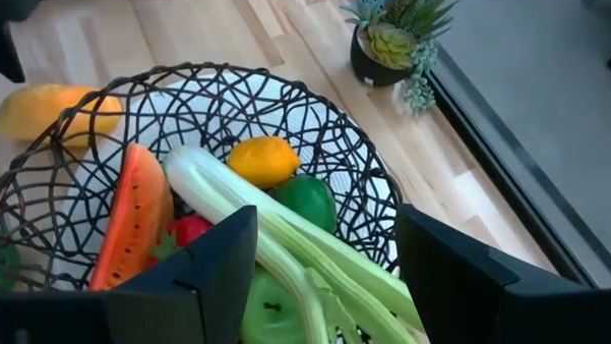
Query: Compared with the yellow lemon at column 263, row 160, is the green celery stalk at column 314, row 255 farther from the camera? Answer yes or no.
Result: no
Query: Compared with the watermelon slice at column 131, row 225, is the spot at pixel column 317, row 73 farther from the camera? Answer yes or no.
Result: yes
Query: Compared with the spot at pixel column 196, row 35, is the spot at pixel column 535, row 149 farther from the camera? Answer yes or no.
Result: yes
